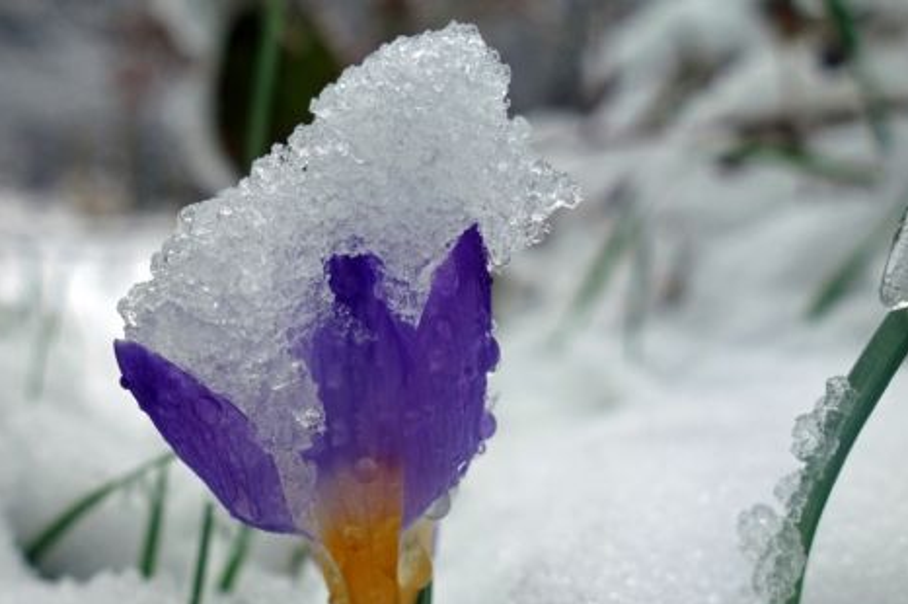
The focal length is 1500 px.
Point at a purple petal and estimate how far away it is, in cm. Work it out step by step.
Pixel: (451, 377)
Edges: (416, 517), (474, 225)
Size in pixels = √((474 - 416)² + (517 - 225)²) = 298 px
Physical size ≈ 2.9 cm
Distance from the camera = focal length · physical size / size in pixels = 1500 · 2.9 / 298 = 14.6 cm
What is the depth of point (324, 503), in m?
0.15
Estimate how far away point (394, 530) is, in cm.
14.9
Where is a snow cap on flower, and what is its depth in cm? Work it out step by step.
Pixel: (347, 289)
Edges: (215, 491), (495, 55)
Size in pixels = √((495 - 215)² + (491 - 55)²) = 518 px
Physical size ≈ 5.0 cm
Distance from the camera = focal length · physical size / size in pixels = 1500 · 5.0 / 518 = 14.5 cm
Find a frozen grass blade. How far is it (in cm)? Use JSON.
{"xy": [197, 591], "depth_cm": 17.5}
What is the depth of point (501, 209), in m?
0.15
